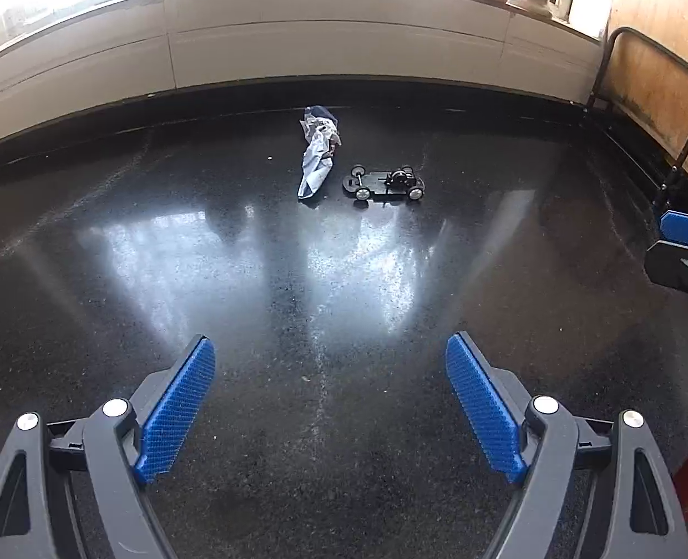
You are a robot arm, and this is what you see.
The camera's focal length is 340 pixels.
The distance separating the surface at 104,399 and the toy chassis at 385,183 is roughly twenty-eight centimetres.
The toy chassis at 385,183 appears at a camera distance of thirty centimetres.
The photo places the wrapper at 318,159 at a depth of twenty-eight centimetres.
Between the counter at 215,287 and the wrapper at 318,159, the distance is fourteen centimetres.
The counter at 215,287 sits twenty-two centimetres from the camera.
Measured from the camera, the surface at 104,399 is sixteen centimetres away.
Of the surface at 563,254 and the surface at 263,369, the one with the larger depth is the surface at 563,254.
